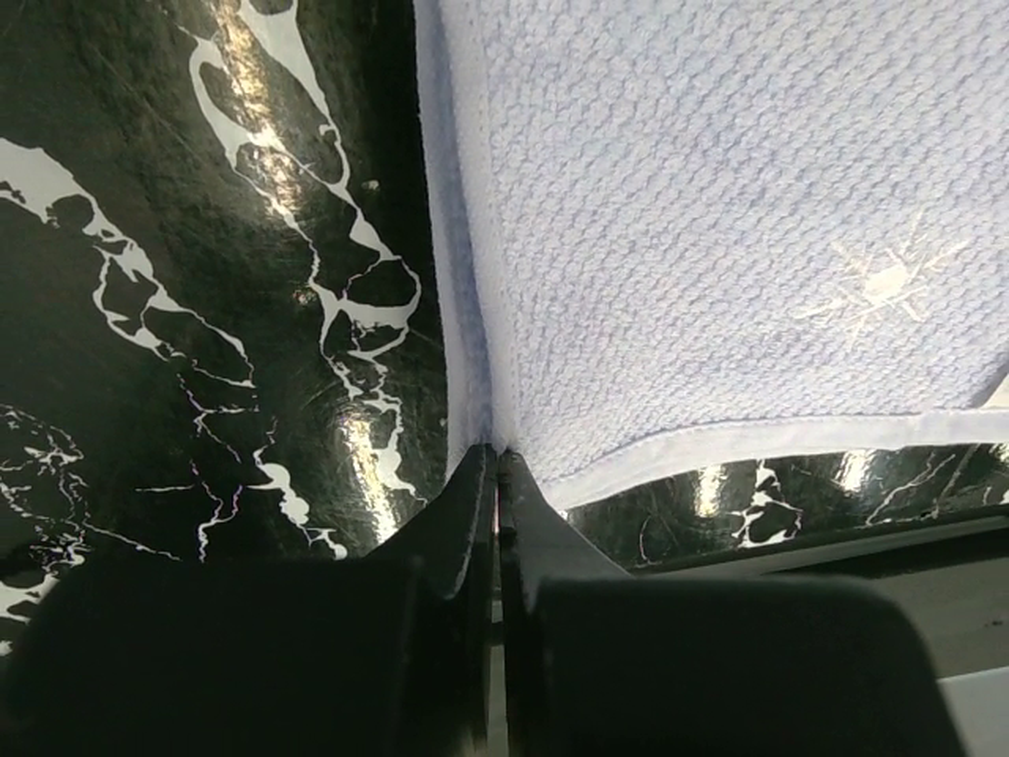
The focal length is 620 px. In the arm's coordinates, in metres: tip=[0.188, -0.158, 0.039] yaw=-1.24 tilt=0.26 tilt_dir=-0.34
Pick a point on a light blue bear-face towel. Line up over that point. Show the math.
Light blue bear-face towel: pixel (719, 220)
Going straight down, the gripper lands at: (492, 435)
Error right in the picture ≈ 0.055 m
Error up in the picture ≈ 0.050 m
Picture right, in the arm's axes = (cos(yaw), sin(yaw)) = (cos(-1.24), sin(-1.24)) = (0.325, -0.946)
Picture up, in the arm's axes = (-sin(yaw), cos(yaw)) = (0.946, 0.325)
Move = error right × picture right + error up × picture up = 0.055 × (0.325, -0.946) + 0.050 × (0.946, 0.325) = (0.065, -0.036) m
New position = tip + move = (0.188, -0.158) + (0.065, -0.036) = (0.253, -0.194) m
Length of the move = √(0.065² + (-0.036)²) = 0.074 m
Already lined up (within 0.02 m)? 0.074 ≥ 0.02, so no
